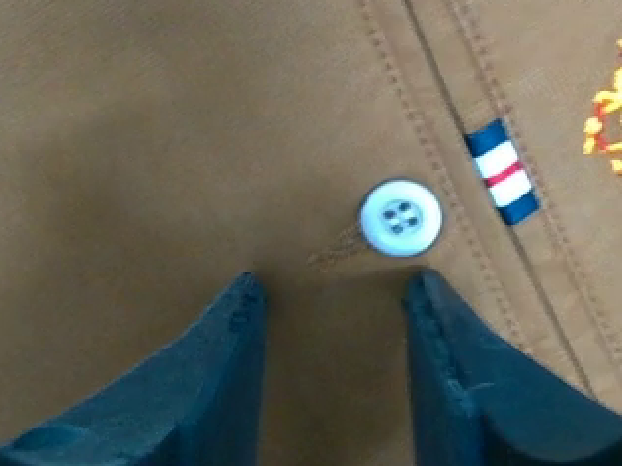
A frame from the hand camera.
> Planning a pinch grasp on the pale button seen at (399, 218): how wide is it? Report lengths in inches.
0.6 inches.
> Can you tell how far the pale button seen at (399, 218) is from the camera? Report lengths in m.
0.135 metres.
